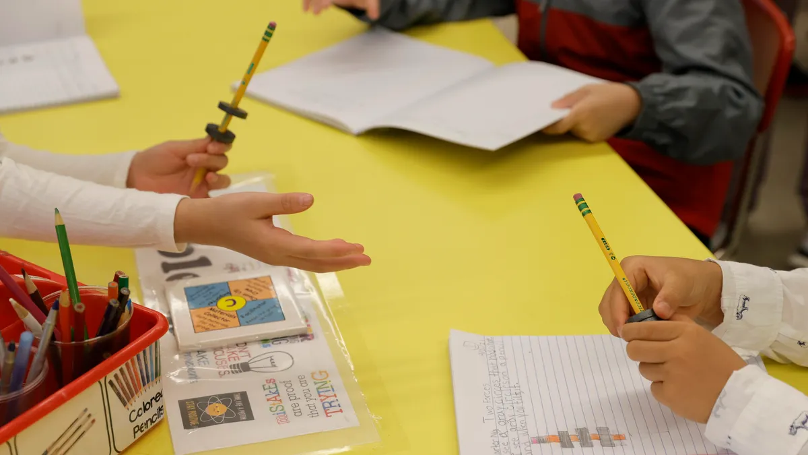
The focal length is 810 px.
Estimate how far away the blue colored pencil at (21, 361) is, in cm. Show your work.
Edge pixels: (28, 331), (13, 391)
Actual size across the line of sight ≈ 4.0 cm
Size in the image = √((28 − 13)² + (391 − 331)²) = 62 px
Distance = focal length × actual size / size in the image = 810 × 4.0 / 62 = 52.3 cm
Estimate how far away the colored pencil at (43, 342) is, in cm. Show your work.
Edge pixels: (56, 300), (32, 381)
Actual size across the line of sight ≈ 5.6 cm
Size in the image = √((56 − 32)² + (381 − 300)²) = 84 px
Distance = focal length × actual size / size in the image = 810 × 5.6 / 84 = 54.0 cm
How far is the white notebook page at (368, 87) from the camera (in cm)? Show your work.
Edge pixels: (247, 94), (491, 63)
Actual size across the line of sight ≈ 36.4 cm
Size in the image = √((491 − 247)² + (94 − 63)²) = 246 px
Distance = focal length × actual size / size in the image = 810 × 36.4 / 246 = 119.9 cm
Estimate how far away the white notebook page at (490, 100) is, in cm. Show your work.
Edge pixels: (380, 126), (600, 80)
Actual size across the line of sight ≈ 30.2 cm
Size in the image = √((600 − 380)² + (126 − 80)²) = 225 px
Distance = focal length × actual size / size in the image = 810 × 30.2 / 225 = 108.7 cm
